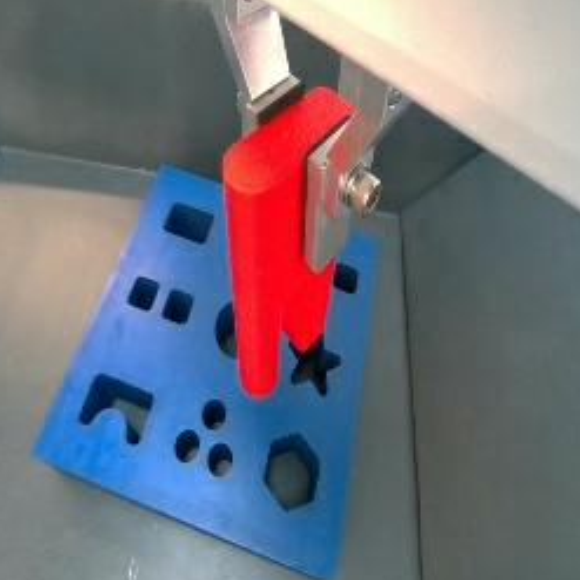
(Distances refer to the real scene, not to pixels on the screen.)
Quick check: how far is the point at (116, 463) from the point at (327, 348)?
~17.7 cm.
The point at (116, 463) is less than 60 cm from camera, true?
Yes.
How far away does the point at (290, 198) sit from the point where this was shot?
~12.3 cm.
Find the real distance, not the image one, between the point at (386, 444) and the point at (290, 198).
~26.8 cm.
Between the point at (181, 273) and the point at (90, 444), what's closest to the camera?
The point at (90, 444).
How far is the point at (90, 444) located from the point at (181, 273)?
~12.6 cm.
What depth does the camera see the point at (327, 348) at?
~31.5 cm.
